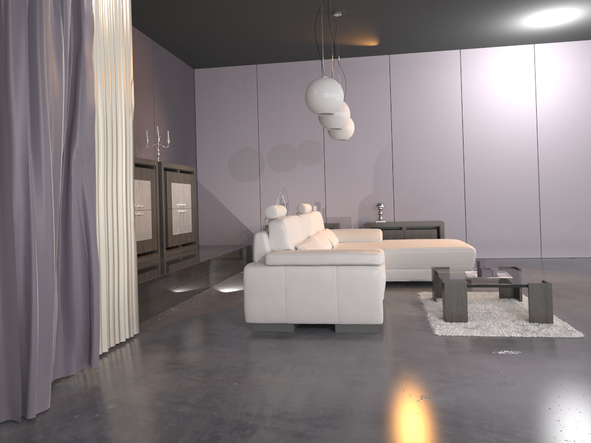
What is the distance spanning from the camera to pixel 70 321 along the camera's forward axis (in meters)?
2.59

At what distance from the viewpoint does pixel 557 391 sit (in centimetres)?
227

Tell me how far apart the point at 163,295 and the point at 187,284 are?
0.53 meters

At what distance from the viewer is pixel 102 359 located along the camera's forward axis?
2.94 m

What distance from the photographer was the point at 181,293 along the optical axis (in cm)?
463

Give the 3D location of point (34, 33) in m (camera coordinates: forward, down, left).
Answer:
(2.26, -0.72, 1.15)

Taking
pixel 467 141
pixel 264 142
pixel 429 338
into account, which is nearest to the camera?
pixel 429 338

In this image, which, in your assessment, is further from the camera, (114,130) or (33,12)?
(114,130)

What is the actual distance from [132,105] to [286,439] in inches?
97.4

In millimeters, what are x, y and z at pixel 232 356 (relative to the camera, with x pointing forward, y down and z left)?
(2928, 920, 362)

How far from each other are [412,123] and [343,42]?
1.57 m

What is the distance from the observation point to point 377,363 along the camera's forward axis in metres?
2.74

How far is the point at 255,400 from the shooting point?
2.26m

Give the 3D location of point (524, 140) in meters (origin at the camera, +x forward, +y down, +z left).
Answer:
(7.18, -0.78, -3.21)

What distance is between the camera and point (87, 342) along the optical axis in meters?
2.65

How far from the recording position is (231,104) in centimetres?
787

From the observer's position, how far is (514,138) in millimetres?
7203

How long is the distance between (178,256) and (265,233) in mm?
2335

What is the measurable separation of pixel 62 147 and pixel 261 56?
5.22 metres

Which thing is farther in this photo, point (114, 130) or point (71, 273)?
point (114, 130)

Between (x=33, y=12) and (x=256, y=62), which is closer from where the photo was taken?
(x=33, y=12)

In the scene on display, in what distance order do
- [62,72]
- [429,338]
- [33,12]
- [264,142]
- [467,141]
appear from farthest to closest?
[264,142], [467,141], [429,338], [62,72], [33,12]

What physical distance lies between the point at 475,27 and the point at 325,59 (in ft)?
7.13
